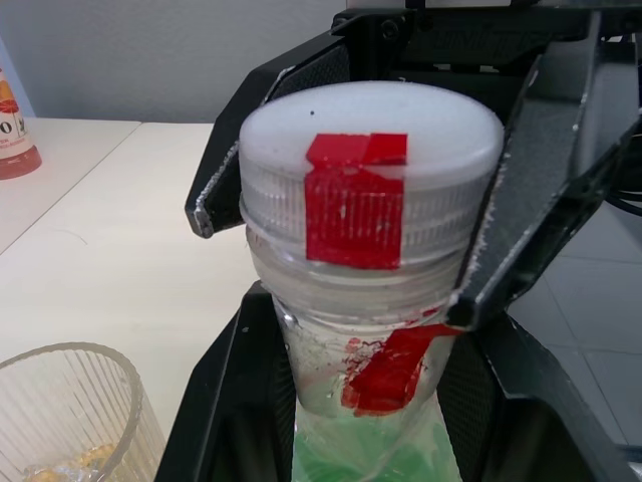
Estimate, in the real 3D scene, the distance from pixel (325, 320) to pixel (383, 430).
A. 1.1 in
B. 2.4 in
A
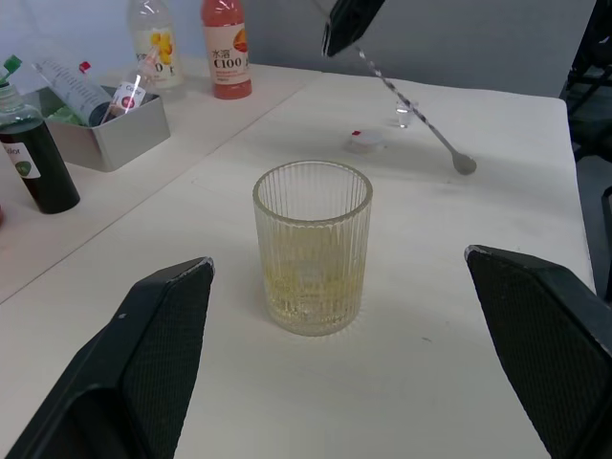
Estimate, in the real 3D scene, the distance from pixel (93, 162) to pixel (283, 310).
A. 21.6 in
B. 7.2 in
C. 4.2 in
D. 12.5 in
D
